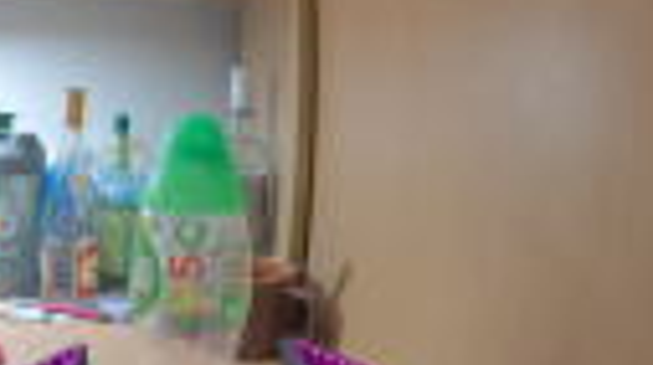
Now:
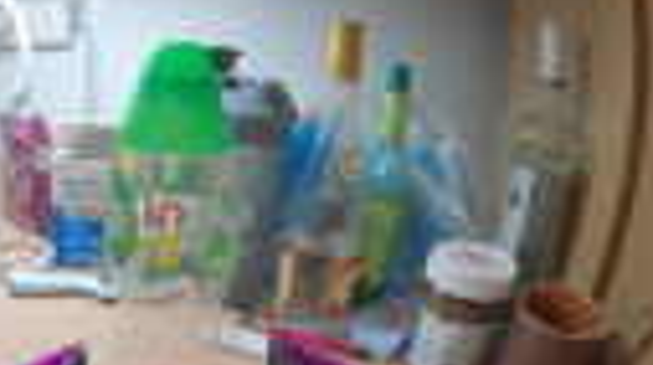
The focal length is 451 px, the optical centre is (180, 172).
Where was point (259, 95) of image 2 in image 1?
[16, 142]
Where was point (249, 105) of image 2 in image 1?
[9, 150]
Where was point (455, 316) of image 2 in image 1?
hidden
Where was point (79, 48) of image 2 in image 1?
out of view
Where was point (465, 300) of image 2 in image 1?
hidden
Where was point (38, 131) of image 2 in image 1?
out of view
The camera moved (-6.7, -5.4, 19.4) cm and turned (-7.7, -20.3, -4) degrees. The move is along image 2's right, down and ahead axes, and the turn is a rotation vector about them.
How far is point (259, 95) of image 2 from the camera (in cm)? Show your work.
Same point in image 1: (16, 142)
Lens distortion: too large to triangulate
Depth ≈ 37.1 cm
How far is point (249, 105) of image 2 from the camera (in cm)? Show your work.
Same point in image 1: (9, 150)
Lens distortion: too large to triangulate
Depth ≈ 36.6 cm
